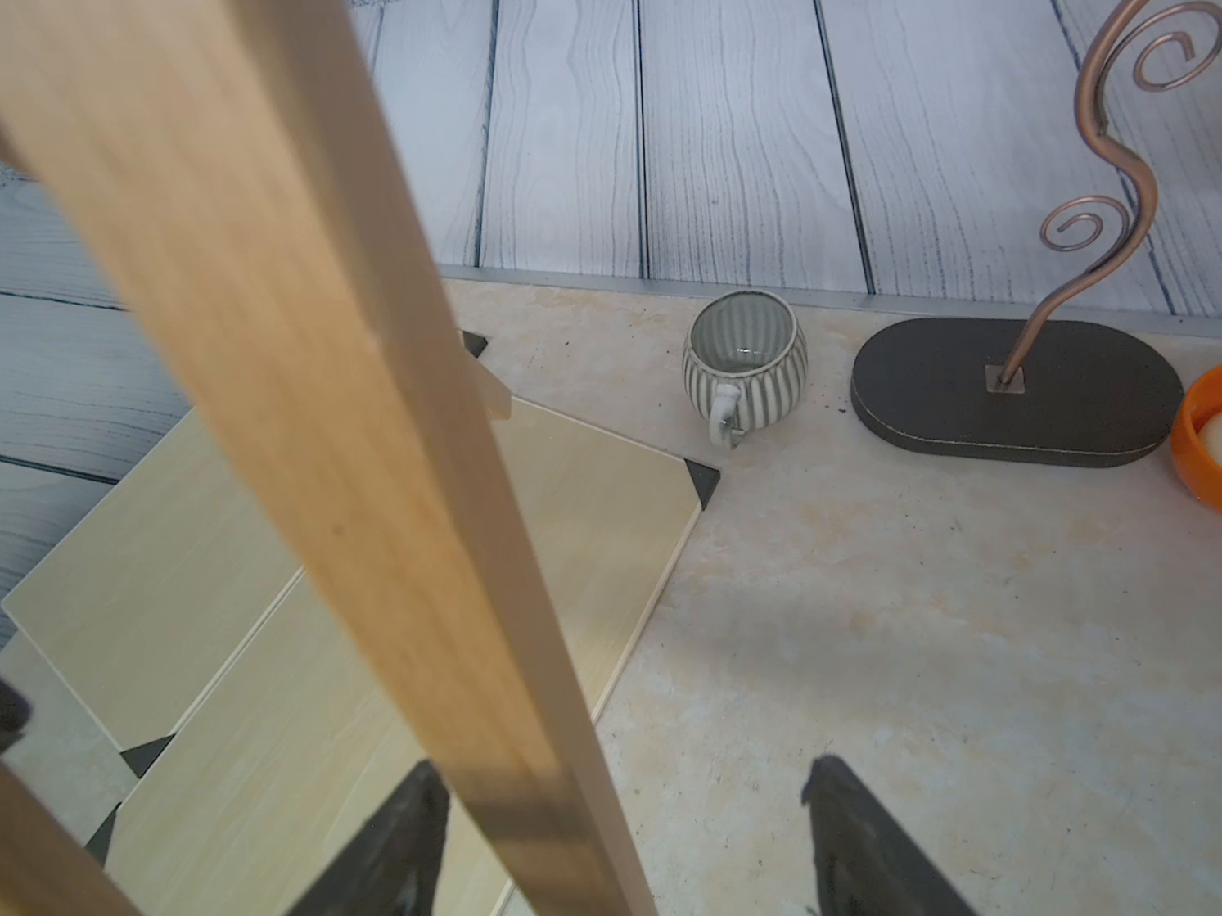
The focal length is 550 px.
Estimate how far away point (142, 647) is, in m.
0.47
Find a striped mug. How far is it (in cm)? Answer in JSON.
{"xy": [748, 340], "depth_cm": 45.0}
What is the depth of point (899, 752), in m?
0.33
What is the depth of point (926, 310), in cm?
49.2
